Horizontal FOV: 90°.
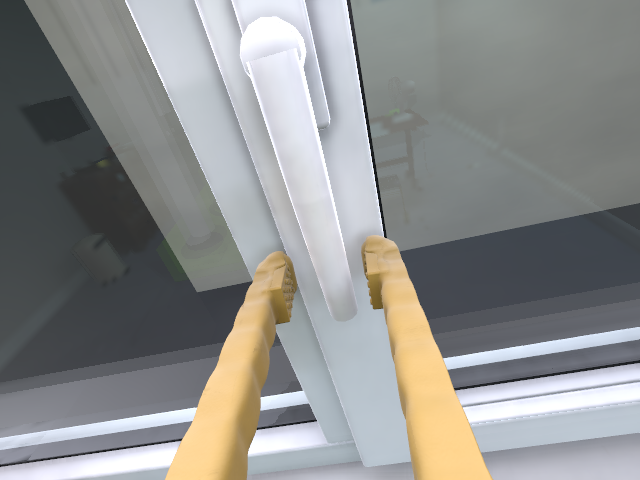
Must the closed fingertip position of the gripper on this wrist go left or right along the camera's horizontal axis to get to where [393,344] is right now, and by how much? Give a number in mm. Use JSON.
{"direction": "right", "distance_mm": 17}

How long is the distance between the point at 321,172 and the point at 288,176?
0.012m

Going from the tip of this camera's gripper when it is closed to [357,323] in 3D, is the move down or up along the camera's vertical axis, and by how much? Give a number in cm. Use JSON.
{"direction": "down", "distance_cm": 4.6}

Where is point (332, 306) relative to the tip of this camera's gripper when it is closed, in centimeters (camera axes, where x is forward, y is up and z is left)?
(-1.6, -1.8, -0.2)

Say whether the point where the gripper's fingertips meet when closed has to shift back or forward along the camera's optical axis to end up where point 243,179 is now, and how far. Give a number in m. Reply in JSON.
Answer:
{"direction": "forward", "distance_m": 0.023}

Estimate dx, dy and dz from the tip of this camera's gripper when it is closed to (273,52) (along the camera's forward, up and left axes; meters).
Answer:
(-0.072, 0.074, 0.019)

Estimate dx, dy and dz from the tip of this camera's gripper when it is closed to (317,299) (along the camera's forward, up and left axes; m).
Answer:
(0.044, -0.026, 0.006)

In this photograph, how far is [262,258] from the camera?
0.745ft

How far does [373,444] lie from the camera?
322 mm

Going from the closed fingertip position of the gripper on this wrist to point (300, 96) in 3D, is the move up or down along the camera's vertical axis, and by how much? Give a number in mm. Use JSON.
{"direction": "up", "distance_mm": 62}

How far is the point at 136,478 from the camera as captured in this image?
40.8 centimetres

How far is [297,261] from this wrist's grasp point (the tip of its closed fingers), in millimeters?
33

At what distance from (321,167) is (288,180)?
13 mm

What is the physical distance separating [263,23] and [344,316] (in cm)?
12.5

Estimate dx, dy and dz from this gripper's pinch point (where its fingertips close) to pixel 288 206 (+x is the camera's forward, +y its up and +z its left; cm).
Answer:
(0.7, 3.4, 2.2)

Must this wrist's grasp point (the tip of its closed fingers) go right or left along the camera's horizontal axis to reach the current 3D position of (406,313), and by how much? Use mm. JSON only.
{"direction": "right", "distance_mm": 23}

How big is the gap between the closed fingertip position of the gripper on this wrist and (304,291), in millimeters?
48

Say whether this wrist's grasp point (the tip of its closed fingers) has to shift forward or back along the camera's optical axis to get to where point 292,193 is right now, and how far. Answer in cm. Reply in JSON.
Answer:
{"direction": "back", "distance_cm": 5.0}

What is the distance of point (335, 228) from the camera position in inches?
5.24

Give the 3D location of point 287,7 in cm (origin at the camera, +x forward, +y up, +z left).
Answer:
(12.3, 9.0, 1.3)
